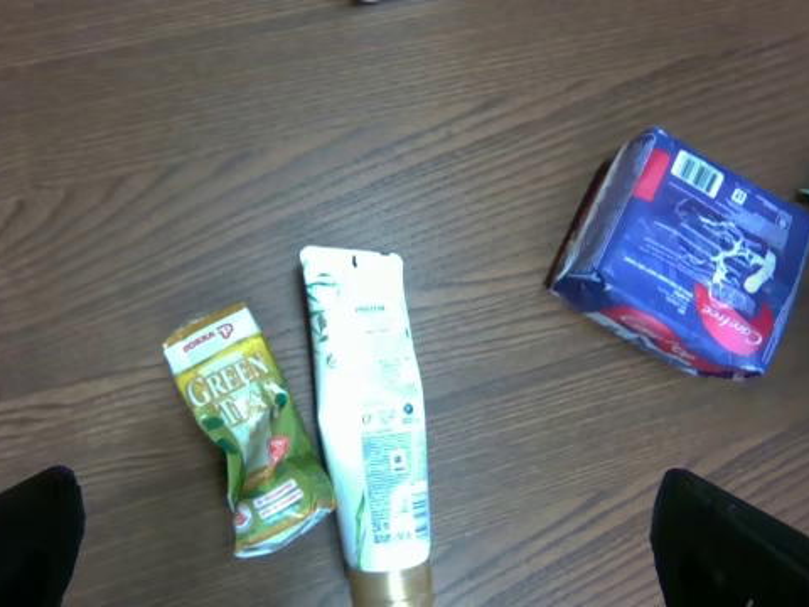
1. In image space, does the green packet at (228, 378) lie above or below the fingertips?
The green packet at (228, 378) appears above the fingertips in the picture.
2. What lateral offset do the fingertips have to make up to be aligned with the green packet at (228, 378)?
7.1 cm left, more or less.
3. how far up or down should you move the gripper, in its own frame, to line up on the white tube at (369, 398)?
For the arm to point straight at the white tube at (369, 398), its up/down shift in the gripper's own frame is 11.6 cm down.
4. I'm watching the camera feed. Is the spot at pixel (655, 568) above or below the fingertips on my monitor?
In the shot, the spot at pixel (655, 568) is below the fingertips.
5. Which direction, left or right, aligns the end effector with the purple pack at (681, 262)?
Right, no doubt.
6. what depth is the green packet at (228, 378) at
Roughly 30.0 cm.
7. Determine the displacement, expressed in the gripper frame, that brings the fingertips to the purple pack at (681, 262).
Shift 19.4 cm right, 4.9 cm down and 23.6 cm forward.
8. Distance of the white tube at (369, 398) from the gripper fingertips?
About 22.4 cm from the white tube at (369, 398).
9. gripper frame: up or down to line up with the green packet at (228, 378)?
It's down in the gripper's frame.
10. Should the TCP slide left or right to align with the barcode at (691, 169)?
It's right for the barcode at (691, 169).
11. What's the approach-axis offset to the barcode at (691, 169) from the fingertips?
27.2 cm or so.
